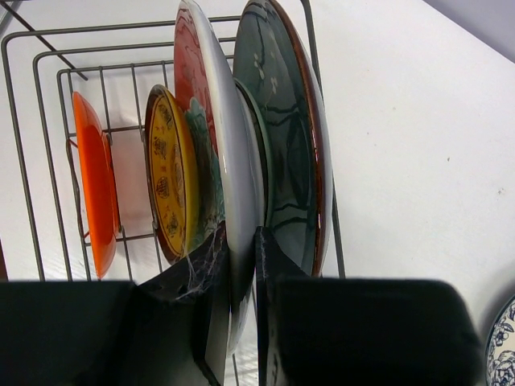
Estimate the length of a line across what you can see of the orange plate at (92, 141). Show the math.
Physical span: about 12.5 cm
Edge pixels: (87, 102), (109, 265)
Span in the image = sqrt((109 - 87)^2 + (265 - 102)^2) = 164 px
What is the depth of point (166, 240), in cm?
28.3
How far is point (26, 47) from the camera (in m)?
0.320
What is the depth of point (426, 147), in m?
0.378
